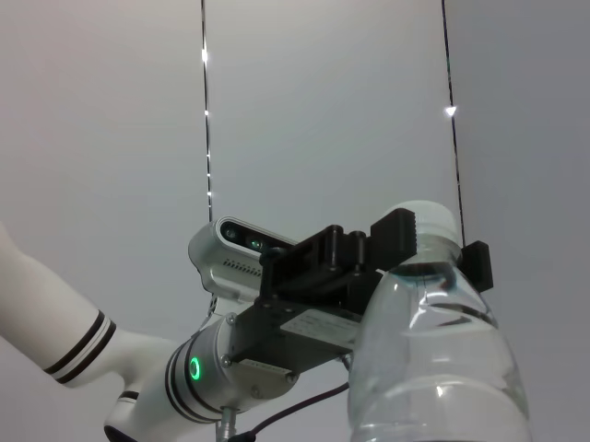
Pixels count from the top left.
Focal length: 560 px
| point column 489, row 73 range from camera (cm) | 84 |
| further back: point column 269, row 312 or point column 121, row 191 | point column 121, row 191 |
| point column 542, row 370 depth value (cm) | 74 |
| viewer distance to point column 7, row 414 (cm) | 70 |
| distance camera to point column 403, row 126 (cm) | 90 |
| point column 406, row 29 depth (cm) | 93 |
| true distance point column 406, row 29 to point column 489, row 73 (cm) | 17 |
